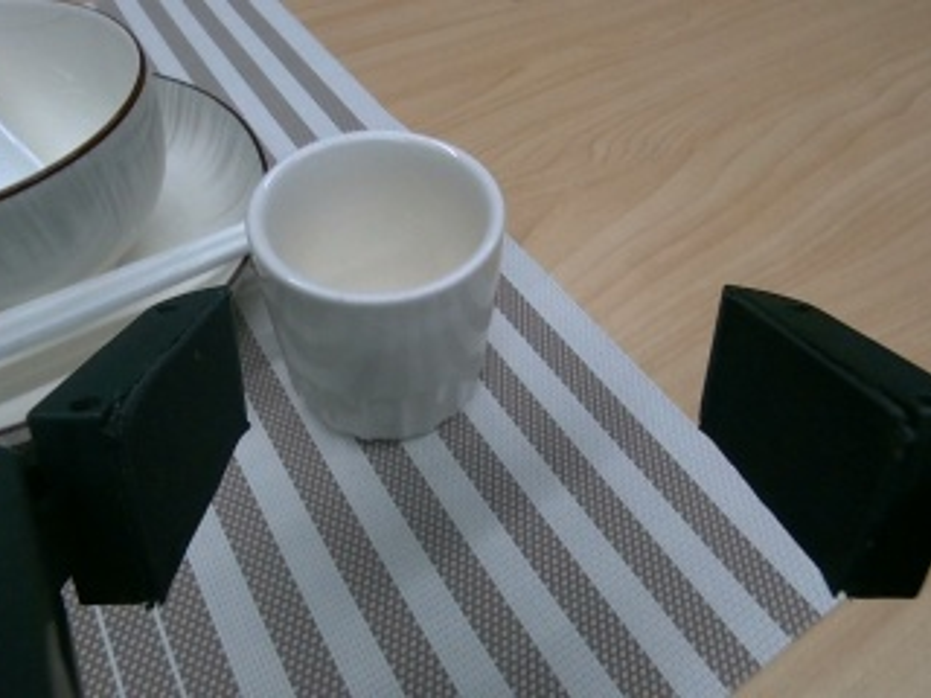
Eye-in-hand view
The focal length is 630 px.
Judging by the image, how wide do you think the white cup is? Roughly is fine.
Answer: 6 cm
